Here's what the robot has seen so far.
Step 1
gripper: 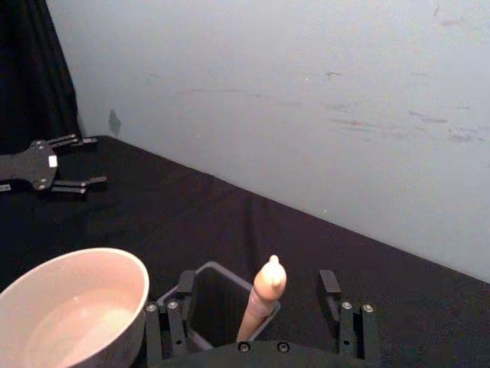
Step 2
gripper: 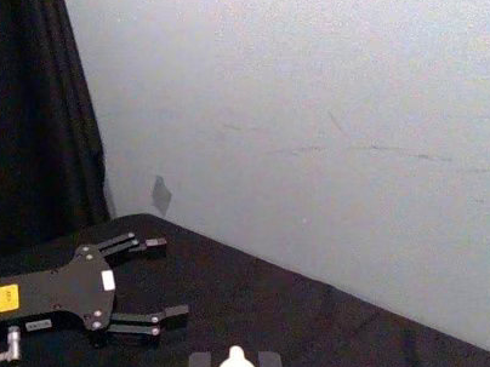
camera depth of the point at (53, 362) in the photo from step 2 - 47.3 cm
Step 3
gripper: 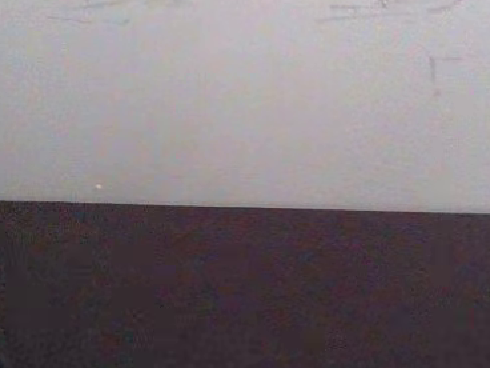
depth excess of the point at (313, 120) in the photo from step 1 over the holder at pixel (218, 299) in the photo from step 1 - 21.3 cm
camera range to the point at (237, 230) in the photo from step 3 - 38.0 cm
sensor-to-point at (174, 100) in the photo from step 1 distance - 61.6 cm
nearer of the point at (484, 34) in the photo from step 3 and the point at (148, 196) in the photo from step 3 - the point at (484, 34) in the photo from step 3
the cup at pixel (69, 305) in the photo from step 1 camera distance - 30.9 cm
